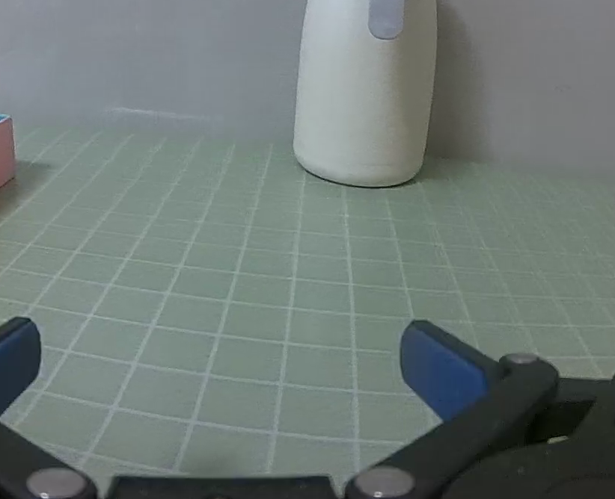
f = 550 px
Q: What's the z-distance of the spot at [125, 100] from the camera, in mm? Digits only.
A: 604
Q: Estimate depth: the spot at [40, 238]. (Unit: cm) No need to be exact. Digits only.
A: 36
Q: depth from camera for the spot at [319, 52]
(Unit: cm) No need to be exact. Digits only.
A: 46
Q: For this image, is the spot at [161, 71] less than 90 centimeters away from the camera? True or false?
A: True
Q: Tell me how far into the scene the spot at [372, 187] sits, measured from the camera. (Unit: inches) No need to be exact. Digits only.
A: 20
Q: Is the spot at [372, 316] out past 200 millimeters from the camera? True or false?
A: True
